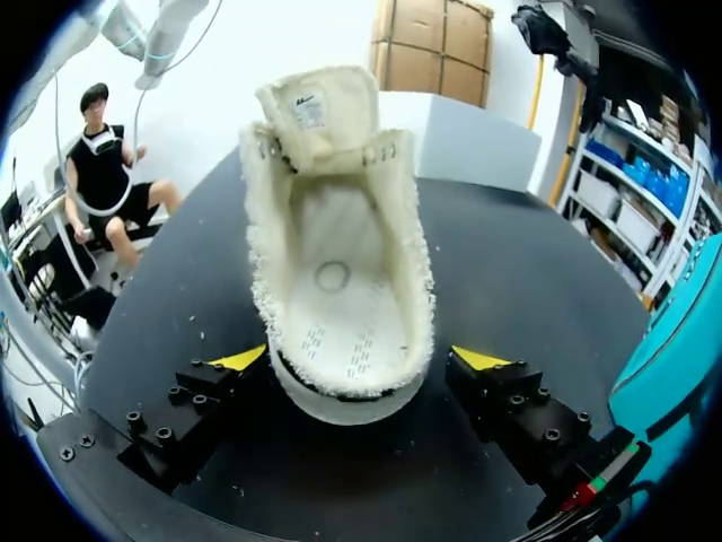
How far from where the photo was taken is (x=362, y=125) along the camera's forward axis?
15.0cm

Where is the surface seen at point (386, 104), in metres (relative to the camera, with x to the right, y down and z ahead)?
(0.056, -0.363, 0.438)

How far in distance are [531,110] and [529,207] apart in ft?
3.964

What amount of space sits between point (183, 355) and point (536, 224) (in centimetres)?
44.2

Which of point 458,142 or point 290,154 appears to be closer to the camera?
point 290,154

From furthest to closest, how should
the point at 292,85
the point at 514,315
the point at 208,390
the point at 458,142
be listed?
the point at 458,142, the point at 514,315, the point at 292,85, the point at 208,390

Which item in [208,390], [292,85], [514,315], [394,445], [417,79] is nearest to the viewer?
[208,390]

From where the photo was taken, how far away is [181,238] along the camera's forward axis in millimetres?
189

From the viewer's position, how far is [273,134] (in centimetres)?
12.9

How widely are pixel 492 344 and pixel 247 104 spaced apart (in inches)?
62.85

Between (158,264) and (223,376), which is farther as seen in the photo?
(158,264)

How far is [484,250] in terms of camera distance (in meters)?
0.217

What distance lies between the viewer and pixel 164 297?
0.132 meters

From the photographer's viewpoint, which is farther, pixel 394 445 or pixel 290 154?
pixel 290 154

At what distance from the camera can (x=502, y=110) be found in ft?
4.063

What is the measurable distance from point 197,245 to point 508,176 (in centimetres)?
52.2

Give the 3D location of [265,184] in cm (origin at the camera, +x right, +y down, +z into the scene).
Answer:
(-4.9, -4.3, 11.2)

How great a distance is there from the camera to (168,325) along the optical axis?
0.116 metres

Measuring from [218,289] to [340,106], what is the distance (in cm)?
15.6

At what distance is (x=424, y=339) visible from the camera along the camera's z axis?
3.48 inches

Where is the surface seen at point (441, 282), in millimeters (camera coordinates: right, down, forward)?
(61, 11, 175)

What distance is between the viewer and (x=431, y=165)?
1.163 feet

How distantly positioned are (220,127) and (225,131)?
0.155ft
